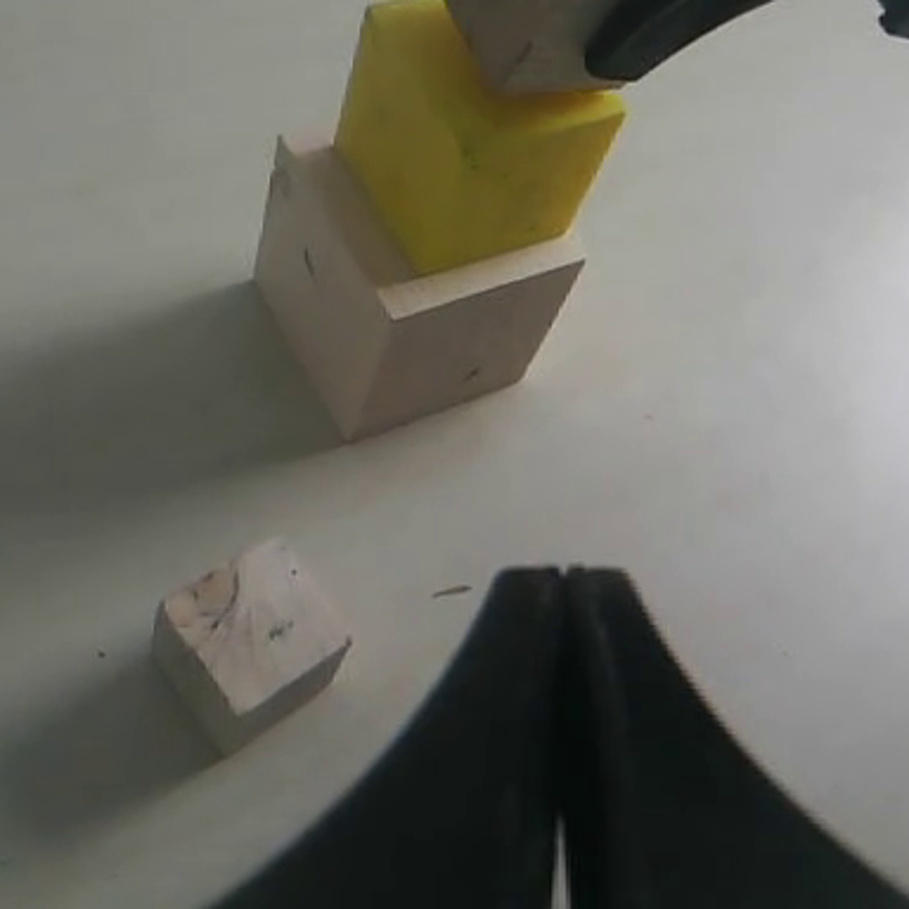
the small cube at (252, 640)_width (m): 0.051
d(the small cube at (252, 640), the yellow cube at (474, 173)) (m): 0.146
